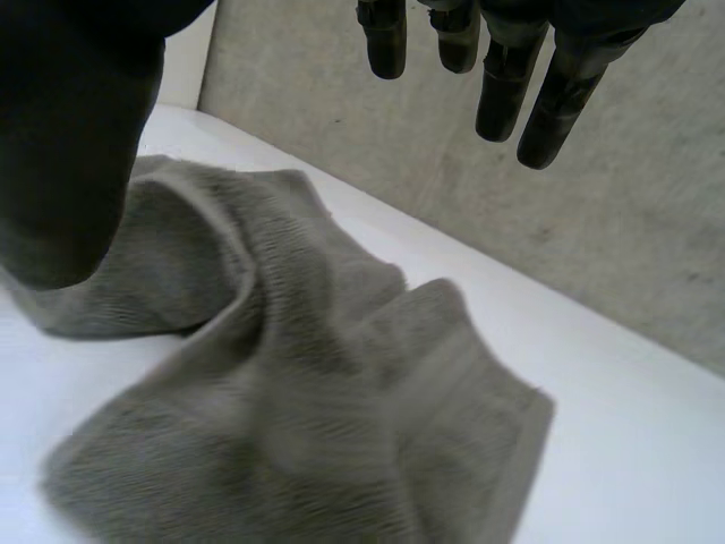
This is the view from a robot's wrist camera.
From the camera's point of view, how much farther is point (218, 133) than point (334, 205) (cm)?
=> 17.0
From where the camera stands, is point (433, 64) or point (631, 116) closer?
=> point (631, 116)
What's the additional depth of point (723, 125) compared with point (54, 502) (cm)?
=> 38.7
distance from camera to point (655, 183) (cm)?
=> 60.9
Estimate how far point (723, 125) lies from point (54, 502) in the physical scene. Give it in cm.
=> 75.3
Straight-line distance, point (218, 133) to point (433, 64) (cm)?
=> 42.4
